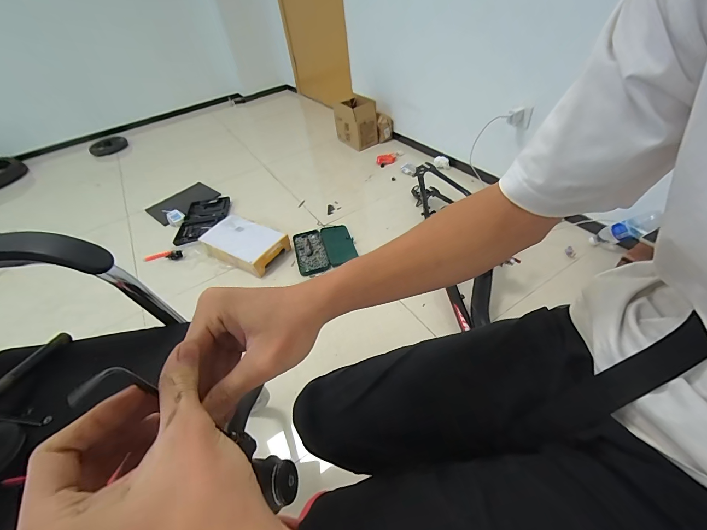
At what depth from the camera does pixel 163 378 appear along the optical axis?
0.586 ft

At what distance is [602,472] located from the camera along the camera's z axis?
0.269 metres

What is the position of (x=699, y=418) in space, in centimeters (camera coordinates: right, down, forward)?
(26.2, 11.7, 23.8)

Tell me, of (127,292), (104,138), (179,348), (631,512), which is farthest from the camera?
(104,138)

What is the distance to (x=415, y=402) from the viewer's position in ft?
1.215

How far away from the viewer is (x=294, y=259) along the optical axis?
129.8cm

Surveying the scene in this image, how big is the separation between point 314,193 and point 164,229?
75.8 cm

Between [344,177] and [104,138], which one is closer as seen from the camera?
[344,177]

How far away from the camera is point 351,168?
1860 mm

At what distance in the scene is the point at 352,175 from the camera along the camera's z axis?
1.773m

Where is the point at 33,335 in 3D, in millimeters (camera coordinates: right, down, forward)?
(-1256, 275, 1235)

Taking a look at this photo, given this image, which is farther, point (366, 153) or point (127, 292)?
point (366, 153)

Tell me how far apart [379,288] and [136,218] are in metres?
1.719

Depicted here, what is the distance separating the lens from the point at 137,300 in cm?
50.3

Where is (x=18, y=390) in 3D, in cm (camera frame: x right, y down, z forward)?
(-49.5, 18.6, 46.5)

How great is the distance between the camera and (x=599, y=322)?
326 millimetres

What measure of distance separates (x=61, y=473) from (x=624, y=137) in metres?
0.379

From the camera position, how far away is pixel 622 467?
10.37 inches

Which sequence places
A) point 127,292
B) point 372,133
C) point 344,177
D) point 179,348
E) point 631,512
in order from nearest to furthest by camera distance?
point 179,348
point 631,512
point 127,292
point 344,177
point 372,133

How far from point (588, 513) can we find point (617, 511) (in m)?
0.021

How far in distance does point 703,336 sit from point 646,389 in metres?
0.060

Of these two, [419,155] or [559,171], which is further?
[419,155]

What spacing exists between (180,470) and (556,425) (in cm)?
33.4
